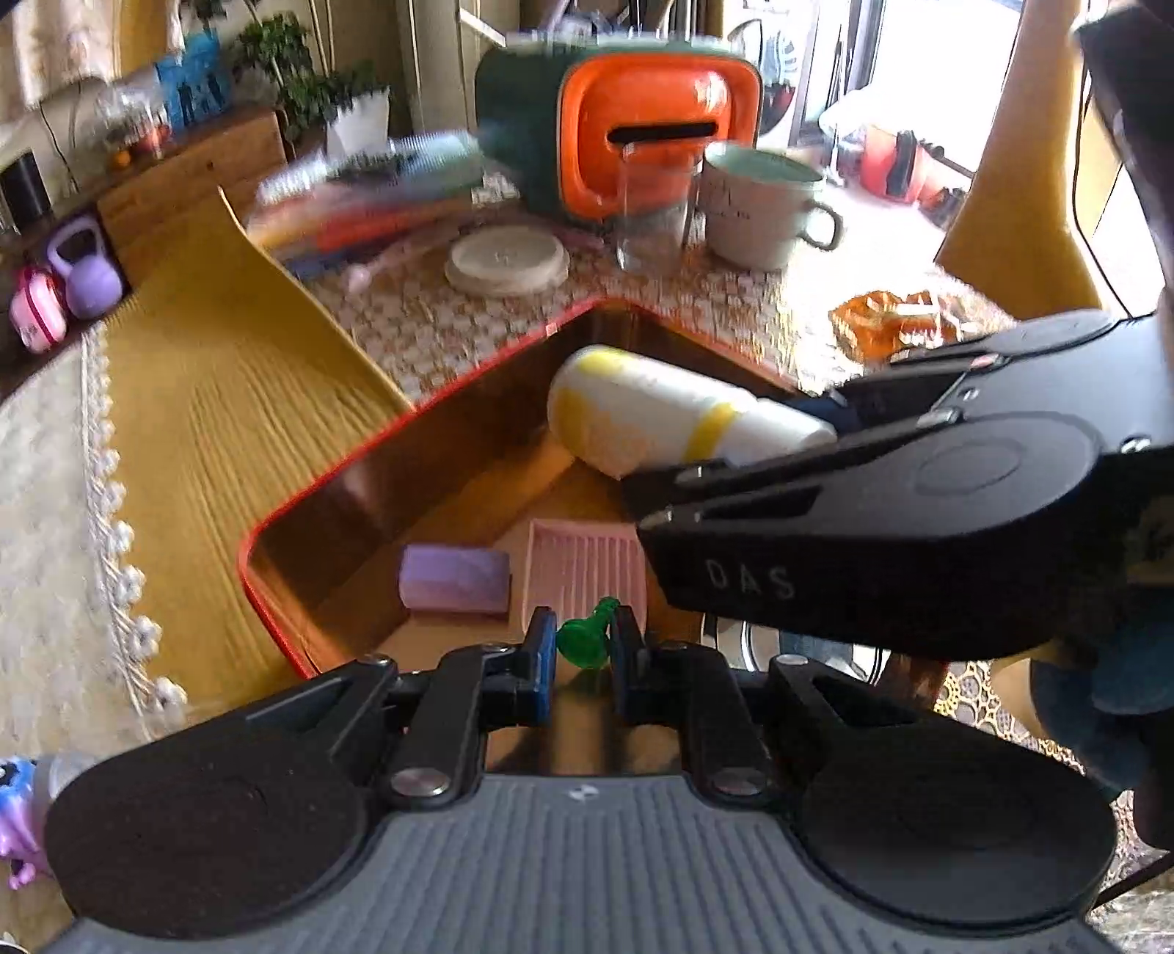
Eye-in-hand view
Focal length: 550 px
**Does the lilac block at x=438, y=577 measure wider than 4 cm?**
No.

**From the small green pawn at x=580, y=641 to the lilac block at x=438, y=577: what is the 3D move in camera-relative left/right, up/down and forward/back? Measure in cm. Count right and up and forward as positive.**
-4.9, 1.0, 4.1

